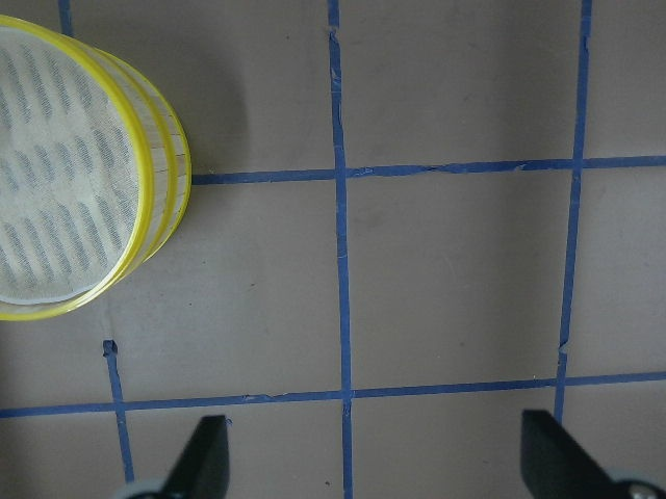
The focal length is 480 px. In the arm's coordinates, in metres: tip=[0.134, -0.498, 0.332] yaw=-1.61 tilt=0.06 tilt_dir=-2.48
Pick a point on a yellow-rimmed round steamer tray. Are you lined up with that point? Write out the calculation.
Yellow-rimmed round steamer tray: pixel (96, 168)
Spot straight below the gripper: (335, 255)
Offset right in the image ~ -0.190 m
Offset up in the image ~ 0.091 m
Image right, in the arm's axes = (cos(yaw), sin(yaw)) = (cos(-1.61), sin(-1.61)) = (-0.039, -0.999)
Image up, in the arm's axes = (-sin(yaw), cos(yaw)) = (0.999, -0.039)
Move = offset right * image right + offset up * image up = -0.190 * (-0.039, -0.999) + 0.091 * (0.999, -0.039) = (0.098, 0.186) m
Goal = tip + move = (0.134, -0.498) + (0.098, 0.186) = (0.232, -0.312) m
Distance to move = sqrt(0.098**2 + 0.186**2) = 0.210 m
Lined up (within 0.02 m)? 0.210 >= 0.02, so no
